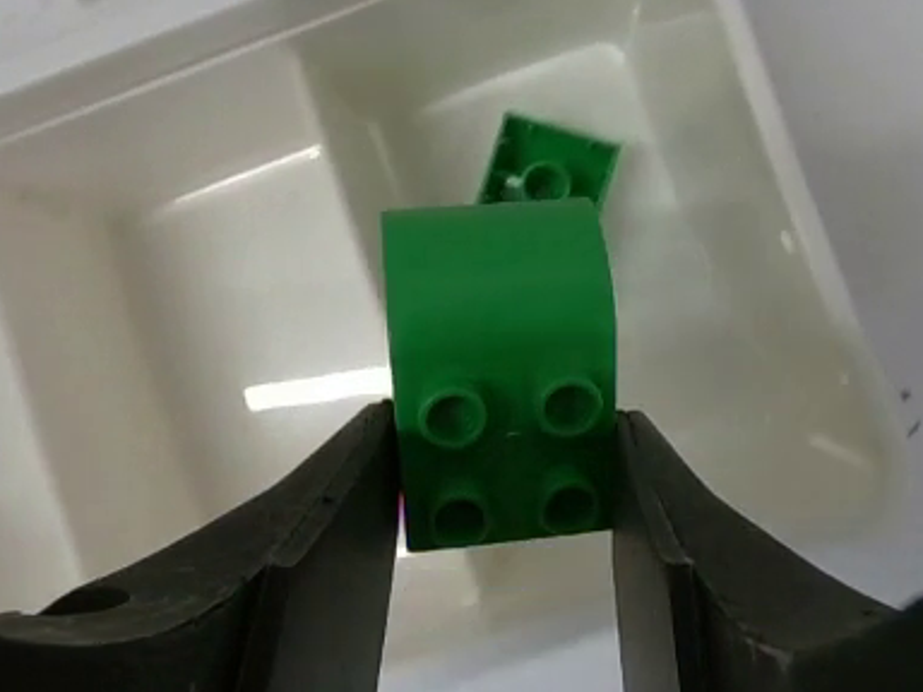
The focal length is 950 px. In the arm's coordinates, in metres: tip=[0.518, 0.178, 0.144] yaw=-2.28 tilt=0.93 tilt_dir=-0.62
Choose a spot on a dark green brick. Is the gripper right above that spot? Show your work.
Dark green brick: at (498, 318)
Going straight down, the gripper lands at: (505, 431)
Error right in the image ≈ 0.003 m
Error up in the image ≈ 0.017 m
Image right, in the arm's axes = (cos(yaw), sin(yaw)) = (cos(-2.28), sin(-2.28)) = (-0.651, -0.759)
Image up, in the arm's axes = (-sin(yaw), cos(yaw)) = (0.759, -0.651)
Move = error right × image right + error up × image up = 0.003 × (-0.651, -0.759) + 0.017 × (0.759, -0.651) = (0.011, -0.013) m
Target = tip + move = (0.518, 0.178) + (0.011, -0.013) = (0.529, 0.165) m
Distance to move = √(0.011² + (-0.013)²) = 0.017 m
Lined up (within 0.02 m)? 0.017 < 0.02, so yes
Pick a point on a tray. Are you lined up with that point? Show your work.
Tray: at (775, 174)
Going straight down, the gripper lands at: (505, 431)
Error right in the image ≈ 0.046 m
Error up in the image ≈ 0.046 m
Image right, in the arm's axes = (cos(yaw), sin(yaw)) = (cos(-2.28), sin(-2.28)) = (-0.651, -0.759)
Image up, in the arm's axes = (-sin(yaw), cos(yaw)) = (0.759, -0.651)
Move = error right × image right + error up × image up = 0.046 × (-0.651, -0.759) + 0.046 × (0.759, -0.651) = (0.005, -0.065) m
Target = tip + move = (0.518, 0.178) + (0.005, -0.065) = (0.523, 0.113) m
Distance to move = √(0.005² + (-0.065)²) = 0.065 m
Lined up (within 0.02 m)? 0.065 ≥ 0.02, so no
